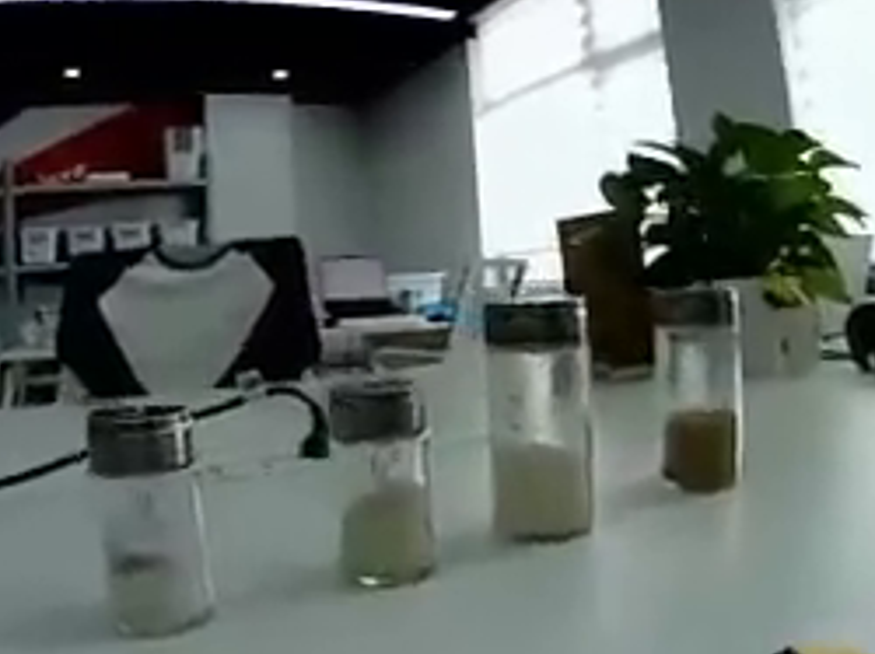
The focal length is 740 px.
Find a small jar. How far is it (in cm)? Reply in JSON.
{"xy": [540, 354], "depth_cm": 35.6}
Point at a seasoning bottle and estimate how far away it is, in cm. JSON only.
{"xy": [376, 414], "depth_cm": 31.8}
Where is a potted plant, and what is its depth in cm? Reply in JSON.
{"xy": [743, 208], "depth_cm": 91.2}
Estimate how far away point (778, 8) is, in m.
2.358
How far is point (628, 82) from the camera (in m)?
3.279
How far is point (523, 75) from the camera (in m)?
4.026
